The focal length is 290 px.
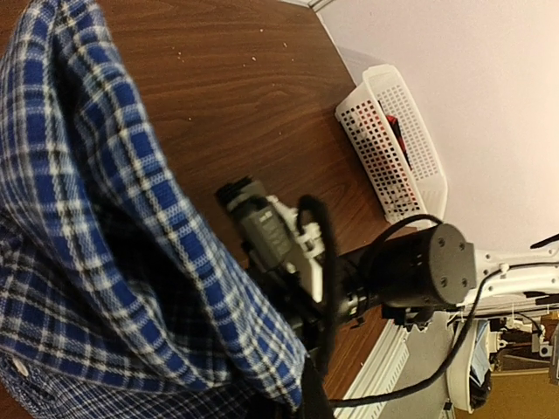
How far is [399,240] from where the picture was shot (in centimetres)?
20.5

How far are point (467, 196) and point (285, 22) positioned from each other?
24.17 inches

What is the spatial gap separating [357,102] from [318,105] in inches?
2.91

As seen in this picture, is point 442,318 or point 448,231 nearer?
point 448,231

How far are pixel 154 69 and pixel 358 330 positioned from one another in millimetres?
491

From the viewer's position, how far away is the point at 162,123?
295 millimetres

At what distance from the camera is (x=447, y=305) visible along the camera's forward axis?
17.7cm

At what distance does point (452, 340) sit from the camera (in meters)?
0.815

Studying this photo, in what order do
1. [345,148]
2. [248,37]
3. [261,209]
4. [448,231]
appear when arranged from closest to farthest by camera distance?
[261,209], [448,231], [248,37], [345,148]

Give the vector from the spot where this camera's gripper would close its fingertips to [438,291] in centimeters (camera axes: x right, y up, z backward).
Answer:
(9.4, 0.7, -7.2)

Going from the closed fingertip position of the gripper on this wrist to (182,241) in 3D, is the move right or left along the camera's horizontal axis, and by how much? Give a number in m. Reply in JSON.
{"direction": "left", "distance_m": 0.022}

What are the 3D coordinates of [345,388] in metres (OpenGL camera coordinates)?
(0.094, -0.273, -0.414)

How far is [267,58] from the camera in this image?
447 millimetres

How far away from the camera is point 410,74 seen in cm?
62.8

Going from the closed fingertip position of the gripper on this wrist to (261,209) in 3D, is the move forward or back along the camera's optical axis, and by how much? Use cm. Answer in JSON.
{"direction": "forward", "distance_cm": 6.3}

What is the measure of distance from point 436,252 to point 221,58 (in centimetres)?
37.4

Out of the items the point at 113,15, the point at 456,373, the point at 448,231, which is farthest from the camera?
the point at 456,373

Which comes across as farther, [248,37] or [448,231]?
[248,37]

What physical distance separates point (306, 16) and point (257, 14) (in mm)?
190

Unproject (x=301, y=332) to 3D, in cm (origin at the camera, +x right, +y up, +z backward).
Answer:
(1.0, -7.4, -18.2)

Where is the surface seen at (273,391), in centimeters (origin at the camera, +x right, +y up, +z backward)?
(-0.3, -4.4, -6.7)

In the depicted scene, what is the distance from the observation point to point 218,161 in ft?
1.119

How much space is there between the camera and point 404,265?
0.187 metres

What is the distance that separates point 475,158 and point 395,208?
0.946ft

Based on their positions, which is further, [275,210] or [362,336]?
[362,336]

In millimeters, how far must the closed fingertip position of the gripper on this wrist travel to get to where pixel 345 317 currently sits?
131

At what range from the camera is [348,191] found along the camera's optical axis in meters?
0.524
